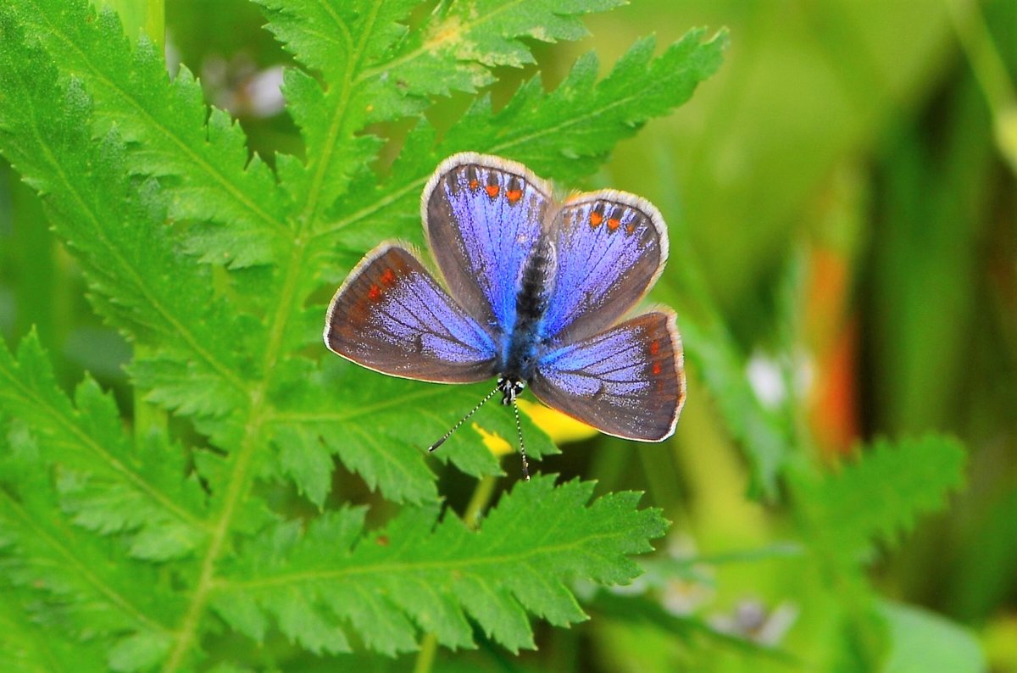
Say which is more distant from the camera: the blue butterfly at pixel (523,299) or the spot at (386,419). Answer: blue butterfly at pixel (523,299)
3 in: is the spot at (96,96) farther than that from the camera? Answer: yes
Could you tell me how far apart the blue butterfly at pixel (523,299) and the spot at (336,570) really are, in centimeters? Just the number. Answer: 3.2
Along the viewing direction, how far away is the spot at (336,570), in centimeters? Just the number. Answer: 11.8
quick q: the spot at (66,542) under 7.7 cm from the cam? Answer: no
